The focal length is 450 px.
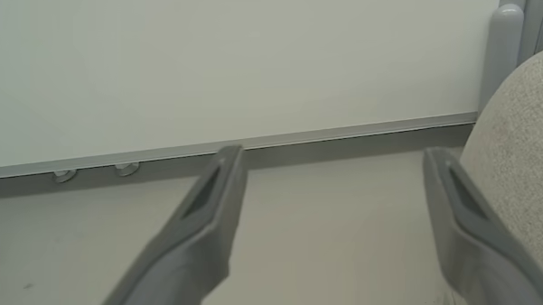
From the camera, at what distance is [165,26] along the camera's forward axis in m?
0.489

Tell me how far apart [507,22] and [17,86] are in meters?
0.570

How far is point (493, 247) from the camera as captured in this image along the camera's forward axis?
0.254 feet

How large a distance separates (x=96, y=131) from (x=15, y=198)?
0.657 ft

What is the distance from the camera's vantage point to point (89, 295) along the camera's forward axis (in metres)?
0.538

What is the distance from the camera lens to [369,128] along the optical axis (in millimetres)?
571

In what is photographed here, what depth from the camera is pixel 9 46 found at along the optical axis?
50.9 centimetres

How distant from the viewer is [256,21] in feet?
1.580

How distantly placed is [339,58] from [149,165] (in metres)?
0.347

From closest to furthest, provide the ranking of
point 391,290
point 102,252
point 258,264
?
point 391,290 < point 258,264 < point 102,252

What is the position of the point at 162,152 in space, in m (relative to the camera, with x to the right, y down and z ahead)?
(-0.145, -0.002, 0.611)

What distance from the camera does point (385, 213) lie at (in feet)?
1.758

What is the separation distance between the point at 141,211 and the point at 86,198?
98mm

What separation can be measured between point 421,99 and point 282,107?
0.176 meters

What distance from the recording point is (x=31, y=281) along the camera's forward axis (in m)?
0.569

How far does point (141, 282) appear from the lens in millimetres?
79

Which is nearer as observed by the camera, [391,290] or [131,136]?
[391,290]

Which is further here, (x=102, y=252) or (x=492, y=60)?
(x=102, y=252)

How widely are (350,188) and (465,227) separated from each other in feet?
1.646

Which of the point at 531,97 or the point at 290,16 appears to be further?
the point at 290,16

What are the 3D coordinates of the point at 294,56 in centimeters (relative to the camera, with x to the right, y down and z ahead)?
(2.8, -11.3, 50.8)

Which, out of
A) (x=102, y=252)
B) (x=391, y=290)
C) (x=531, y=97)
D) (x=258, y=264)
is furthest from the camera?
(x=102, y=252)

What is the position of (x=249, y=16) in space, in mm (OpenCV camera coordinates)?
(-23, -149, 478)
